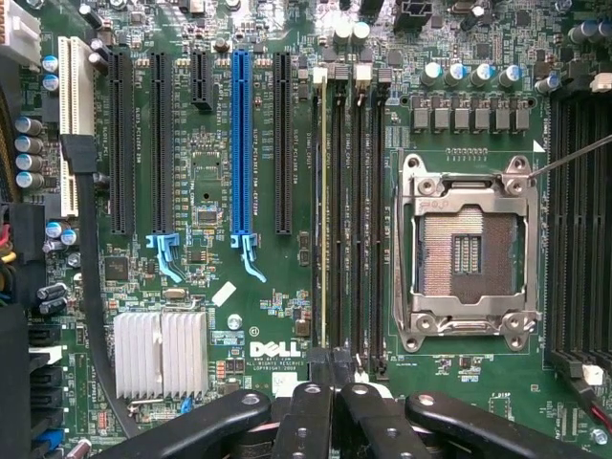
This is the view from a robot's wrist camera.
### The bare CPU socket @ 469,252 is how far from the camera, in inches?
7.8 in

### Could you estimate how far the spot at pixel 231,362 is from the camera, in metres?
0.198 m

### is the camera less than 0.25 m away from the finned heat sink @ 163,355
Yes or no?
yes

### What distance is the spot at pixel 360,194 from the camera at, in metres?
0.194 m

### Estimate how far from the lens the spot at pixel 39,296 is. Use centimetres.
18.5 cm

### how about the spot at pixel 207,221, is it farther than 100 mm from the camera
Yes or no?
yes

